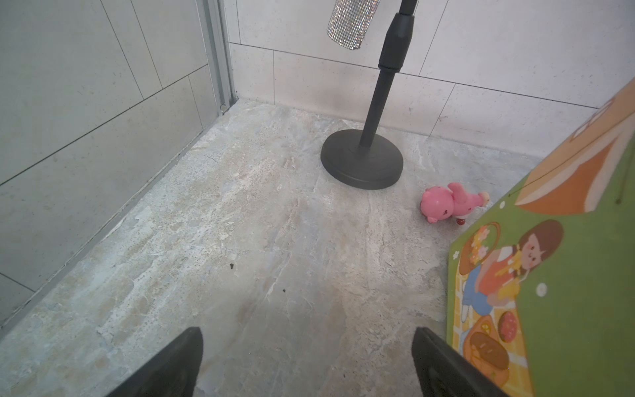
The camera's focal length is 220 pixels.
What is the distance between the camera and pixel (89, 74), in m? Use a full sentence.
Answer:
Seen from the camera, pixel (89, 74) lies at a depth of 0.212 m.
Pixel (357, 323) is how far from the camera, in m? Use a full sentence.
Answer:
The camera sees pixel (357, 323) at a depth of 0.172 m.
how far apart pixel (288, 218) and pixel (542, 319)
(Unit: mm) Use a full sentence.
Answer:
Measured point to point, pixel (288, 218) and pixel (542, 319) are 187 mm apart.
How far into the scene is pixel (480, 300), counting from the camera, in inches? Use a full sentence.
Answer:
Looking through the camera, pixel (480, 300) is about 5.7 in away.
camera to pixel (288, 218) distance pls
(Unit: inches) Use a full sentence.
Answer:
From where the picture was taken, pixel (288, 218) is about 9.1 in away.
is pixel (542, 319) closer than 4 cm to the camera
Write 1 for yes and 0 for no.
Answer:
0
